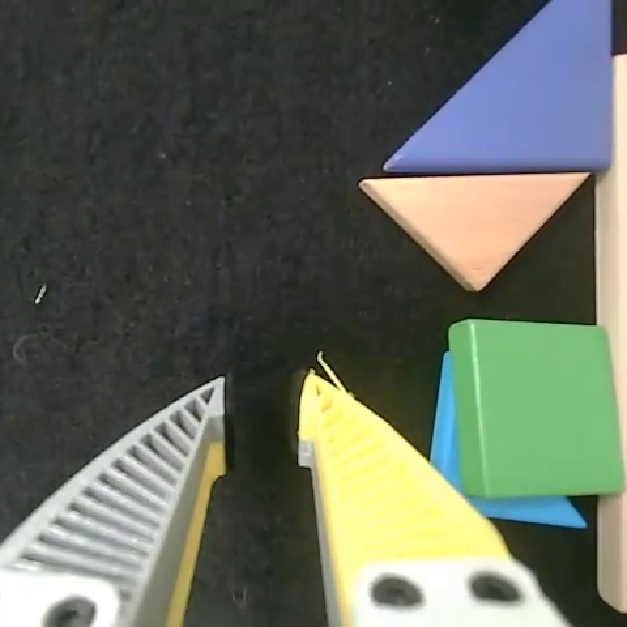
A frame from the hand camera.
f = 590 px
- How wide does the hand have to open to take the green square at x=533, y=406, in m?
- The green square at x=533, y=406: about 0.034 m.
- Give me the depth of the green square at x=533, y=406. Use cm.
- Somewhere near 12.3 cm.
